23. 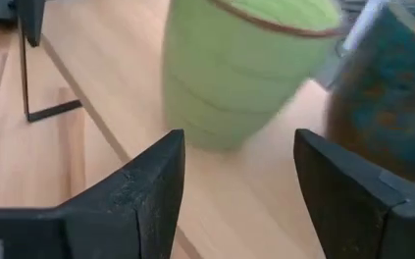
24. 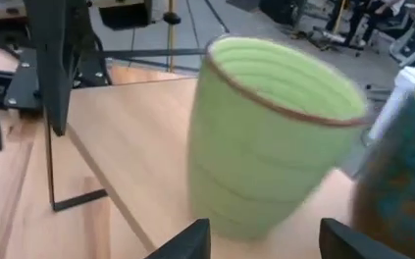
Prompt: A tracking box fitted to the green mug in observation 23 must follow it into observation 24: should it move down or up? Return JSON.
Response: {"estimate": "down"}

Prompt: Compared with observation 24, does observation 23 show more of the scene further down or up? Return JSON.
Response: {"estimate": "down"}

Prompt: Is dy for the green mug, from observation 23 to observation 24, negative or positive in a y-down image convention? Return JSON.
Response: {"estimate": "positive"}

